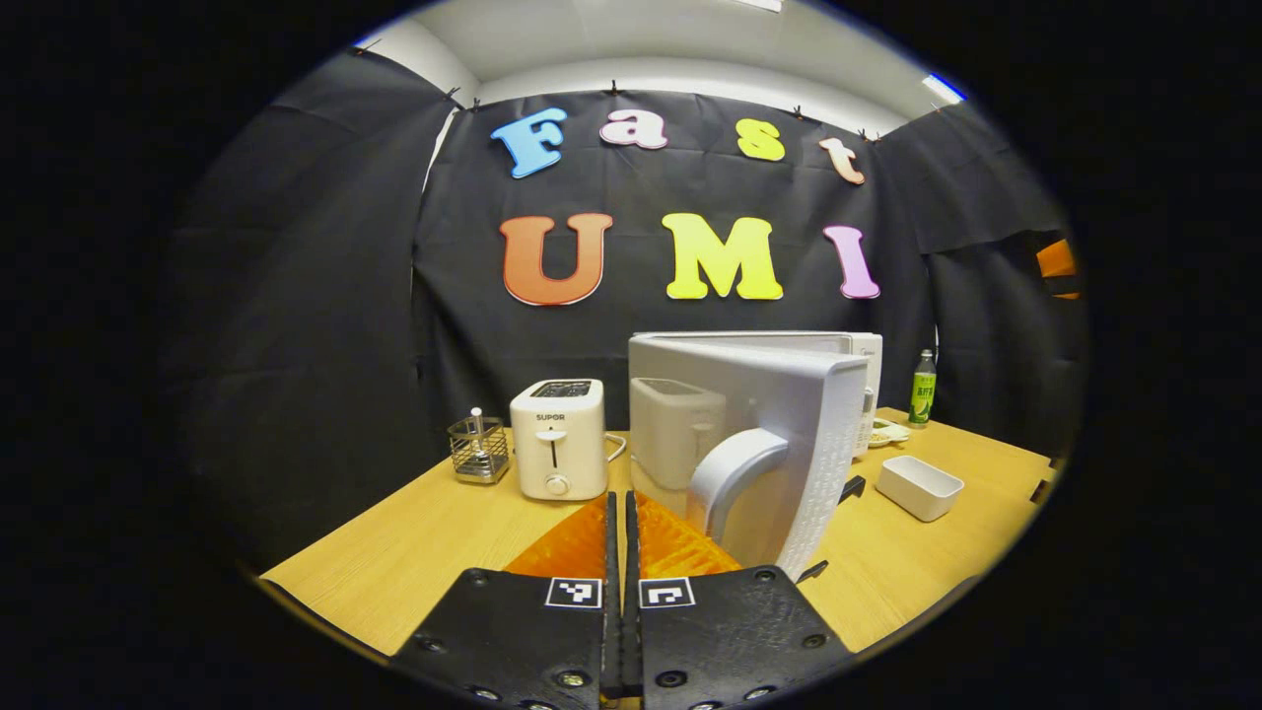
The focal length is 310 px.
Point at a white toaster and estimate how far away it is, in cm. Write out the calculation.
Location: (558, 405)
Edges: (515, 442), (604, 437)
Span in the image = sqrt((604 - 515)^2 + (442 - 437)^2) = 89 px
True span ≈ 11.2 cm
Distance = focal length * true span / span in the image = 310 * 11.2 / 89 = 39.0 cm
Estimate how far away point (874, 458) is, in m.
0.42
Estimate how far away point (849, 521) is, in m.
0.28
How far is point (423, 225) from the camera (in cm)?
67.6
